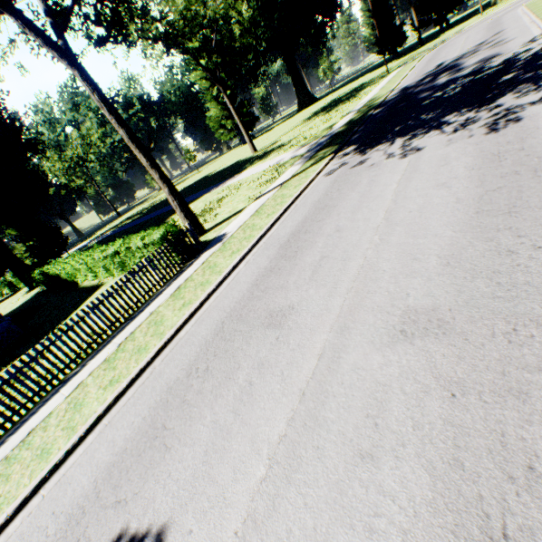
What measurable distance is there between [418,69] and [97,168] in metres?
71.8

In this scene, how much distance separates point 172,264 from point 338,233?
6922mm

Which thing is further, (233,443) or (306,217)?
(306,217)

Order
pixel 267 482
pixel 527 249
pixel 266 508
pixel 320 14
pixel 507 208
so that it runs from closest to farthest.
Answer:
pixel 266 508 → pixel 267 482 → pixel 527 249 → pixel 507 208 → pixel 320 14

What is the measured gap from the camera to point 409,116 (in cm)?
1469

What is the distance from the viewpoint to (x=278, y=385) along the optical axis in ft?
15.0

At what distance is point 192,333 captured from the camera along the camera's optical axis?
7.25 m

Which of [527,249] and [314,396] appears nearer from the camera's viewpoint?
[314,396]

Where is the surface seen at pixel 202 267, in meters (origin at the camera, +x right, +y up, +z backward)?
(-2.51, 0.12, -10.55)

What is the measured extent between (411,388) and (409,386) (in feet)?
0.11

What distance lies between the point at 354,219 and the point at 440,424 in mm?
5858

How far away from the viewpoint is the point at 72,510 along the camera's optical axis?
4473 millimetres

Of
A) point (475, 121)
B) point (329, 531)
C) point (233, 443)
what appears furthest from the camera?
point (475, 121)

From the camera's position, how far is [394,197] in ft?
26.4

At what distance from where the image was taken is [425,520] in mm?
2563

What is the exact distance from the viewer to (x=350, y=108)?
28.5 metres

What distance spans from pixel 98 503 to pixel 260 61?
230ft

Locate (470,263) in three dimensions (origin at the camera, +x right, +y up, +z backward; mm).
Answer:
(3244, 125, -4770)

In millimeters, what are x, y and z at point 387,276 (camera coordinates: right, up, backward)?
(2177, -110, -5470)

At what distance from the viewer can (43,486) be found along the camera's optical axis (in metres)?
5.25

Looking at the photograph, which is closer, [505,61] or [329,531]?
[329,531]

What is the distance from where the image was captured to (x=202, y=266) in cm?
1063

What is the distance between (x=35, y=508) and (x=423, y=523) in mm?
6150
